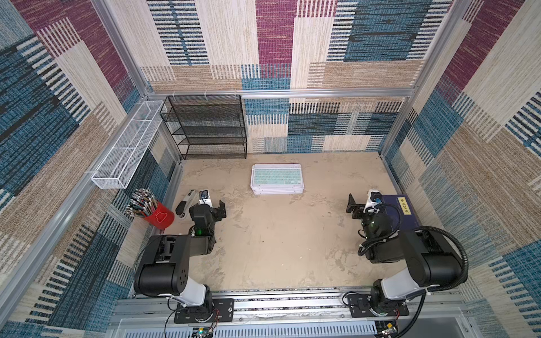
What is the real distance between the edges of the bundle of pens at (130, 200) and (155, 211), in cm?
10.0
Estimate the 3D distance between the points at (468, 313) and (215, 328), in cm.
88.1
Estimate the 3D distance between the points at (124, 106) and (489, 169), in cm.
127.5
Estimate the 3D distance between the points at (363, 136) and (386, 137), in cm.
12.6
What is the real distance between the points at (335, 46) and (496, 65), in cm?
49.2
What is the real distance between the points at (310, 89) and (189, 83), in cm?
53.5
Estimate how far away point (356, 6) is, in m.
0.726
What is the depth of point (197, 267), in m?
0.851
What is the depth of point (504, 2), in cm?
60.0
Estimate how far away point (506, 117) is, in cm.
59.9
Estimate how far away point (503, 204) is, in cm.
61.6
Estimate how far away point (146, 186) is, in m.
0.972
